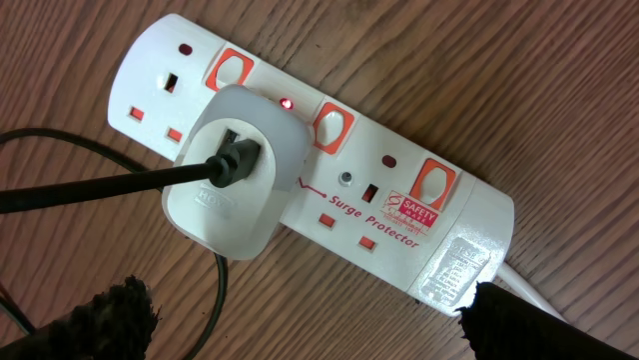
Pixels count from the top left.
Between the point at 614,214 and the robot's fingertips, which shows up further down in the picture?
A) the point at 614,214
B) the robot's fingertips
B)
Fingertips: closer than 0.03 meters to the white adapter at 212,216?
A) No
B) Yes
A)
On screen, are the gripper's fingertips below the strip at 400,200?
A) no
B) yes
B)
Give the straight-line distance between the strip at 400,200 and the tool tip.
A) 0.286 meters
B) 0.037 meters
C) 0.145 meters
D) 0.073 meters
D)
